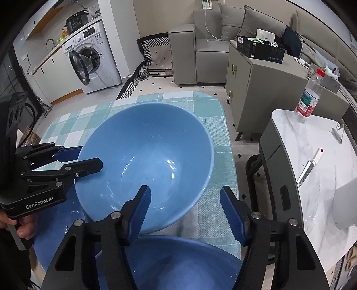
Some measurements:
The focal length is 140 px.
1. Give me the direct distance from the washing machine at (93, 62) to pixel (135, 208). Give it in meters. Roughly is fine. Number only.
1.64
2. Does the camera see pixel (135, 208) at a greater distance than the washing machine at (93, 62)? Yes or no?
No.
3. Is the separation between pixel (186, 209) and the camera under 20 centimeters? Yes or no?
Yes.
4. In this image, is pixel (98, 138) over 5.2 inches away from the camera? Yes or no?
Yes.
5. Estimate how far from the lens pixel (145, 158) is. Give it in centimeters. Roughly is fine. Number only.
20
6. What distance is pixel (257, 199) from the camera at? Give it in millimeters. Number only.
575
